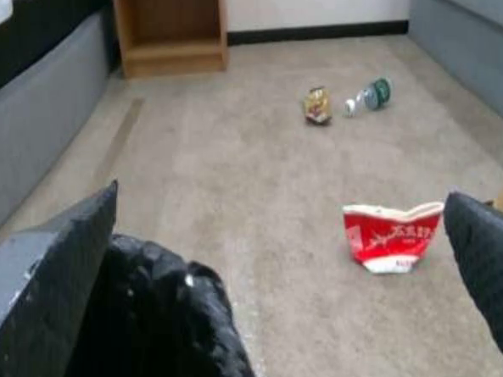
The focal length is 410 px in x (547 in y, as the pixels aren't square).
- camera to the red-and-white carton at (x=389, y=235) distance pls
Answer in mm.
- About 701 millimeters
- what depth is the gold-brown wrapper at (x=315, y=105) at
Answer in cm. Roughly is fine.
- About 125 centimeters
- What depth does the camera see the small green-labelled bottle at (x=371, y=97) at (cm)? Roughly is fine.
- About 122 centimeters
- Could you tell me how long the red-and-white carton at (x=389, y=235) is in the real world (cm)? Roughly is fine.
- About 15 centimeters
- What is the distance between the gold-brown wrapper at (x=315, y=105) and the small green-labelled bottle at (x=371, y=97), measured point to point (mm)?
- About 162 millimeters
